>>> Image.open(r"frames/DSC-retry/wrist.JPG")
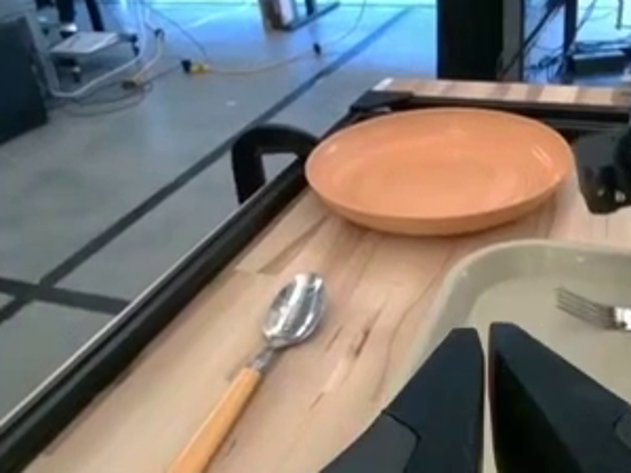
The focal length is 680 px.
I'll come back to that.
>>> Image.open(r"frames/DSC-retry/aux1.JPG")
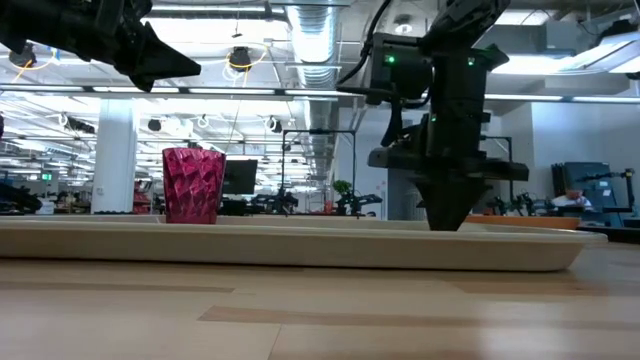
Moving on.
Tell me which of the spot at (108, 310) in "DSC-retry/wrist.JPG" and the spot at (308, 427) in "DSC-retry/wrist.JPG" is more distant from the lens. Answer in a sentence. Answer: Of the pair the spot at (108, 310) in "DSC-retry/wrist.JPG" and the spot at (308, 427) in "DSC-retry/wrist.JPG", the one farther out is the spot at (108, 310) in "DSC-retry/wrist.JPG".
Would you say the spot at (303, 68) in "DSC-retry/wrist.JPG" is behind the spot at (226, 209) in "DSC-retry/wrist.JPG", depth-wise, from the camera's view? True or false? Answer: true
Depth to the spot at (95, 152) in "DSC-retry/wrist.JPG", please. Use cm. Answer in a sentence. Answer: The picture puts the spot at (95, 152) in "DSC-retry/wrist.JPG" at a depth of 327 cm.
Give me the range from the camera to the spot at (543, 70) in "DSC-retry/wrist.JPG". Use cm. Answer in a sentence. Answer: The camera depth at the spot at (543, 70) in "DSC-retry/wrist.JPG" is 265 cm.
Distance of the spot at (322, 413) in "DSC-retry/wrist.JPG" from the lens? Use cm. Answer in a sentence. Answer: The distance from the camera to the spot at (322, 413) in "DSC-retry/wrist.JPG" is 42 cm.
